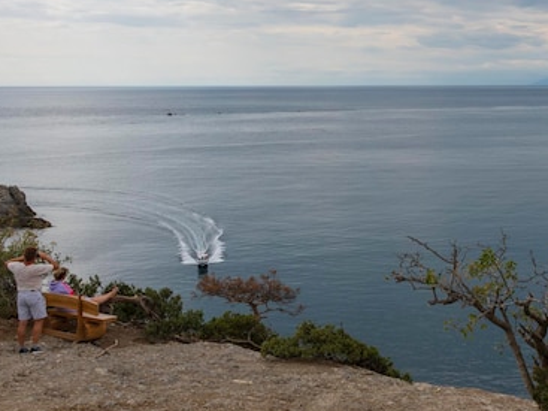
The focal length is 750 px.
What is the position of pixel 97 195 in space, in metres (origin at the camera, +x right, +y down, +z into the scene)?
(-15.93, -0.95, 68.69)

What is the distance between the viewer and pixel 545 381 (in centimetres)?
984

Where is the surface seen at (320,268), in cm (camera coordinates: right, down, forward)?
(251, 339, 4034)

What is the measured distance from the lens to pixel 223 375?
1420cm

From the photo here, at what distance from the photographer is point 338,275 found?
1524 inches

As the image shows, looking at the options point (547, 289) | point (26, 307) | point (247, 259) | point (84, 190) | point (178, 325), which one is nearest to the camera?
point (547, 289)

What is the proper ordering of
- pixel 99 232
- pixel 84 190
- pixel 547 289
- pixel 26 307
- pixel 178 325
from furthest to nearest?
1. pixel 84 190
2. pixel 99 232
3. pixel 178 325
4. pixel 26 307
5. pixel 547 289

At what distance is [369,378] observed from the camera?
580 inches

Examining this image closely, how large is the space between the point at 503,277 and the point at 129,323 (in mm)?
10182

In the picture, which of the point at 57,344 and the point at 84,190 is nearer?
the point at 57,344

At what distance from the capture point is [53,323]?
16.9m

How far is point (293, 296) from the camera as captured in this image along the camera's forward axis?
33776mm

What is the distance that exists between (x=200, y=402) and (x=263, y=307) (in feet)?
68.8

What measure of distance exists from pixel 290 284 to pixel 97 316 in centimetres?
2144

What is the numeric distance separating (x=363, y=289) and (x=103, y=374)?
24.0 metres

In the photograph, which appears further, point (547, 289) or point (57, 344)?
point (57, 344)

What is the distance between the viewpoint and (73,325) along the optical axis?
16925 millimetres

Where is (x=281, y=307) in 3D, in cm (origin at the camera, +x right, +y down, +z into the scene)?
(35, 456, 3369)

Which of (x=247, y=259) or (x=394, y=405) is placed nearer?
(x=394, y=405)

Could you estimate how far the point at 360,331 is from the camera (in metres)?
31.2

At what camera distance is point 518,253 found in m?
41.8

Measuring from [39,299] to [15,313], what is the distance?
4.03 metres

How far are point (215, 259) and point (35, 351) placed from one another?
28285 mm
